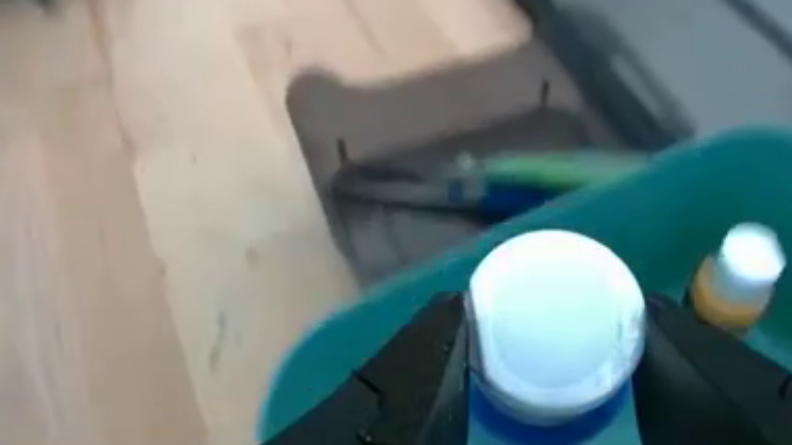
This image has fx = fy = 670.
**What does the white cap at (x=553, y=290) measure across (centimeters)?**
roughly 2.3 cm

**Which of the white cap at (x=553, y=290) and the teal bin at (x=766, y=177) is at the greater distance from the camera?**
the teal bin

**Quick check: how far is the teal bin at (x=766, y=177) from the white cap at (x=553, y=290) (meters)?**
roughly 0.258 m

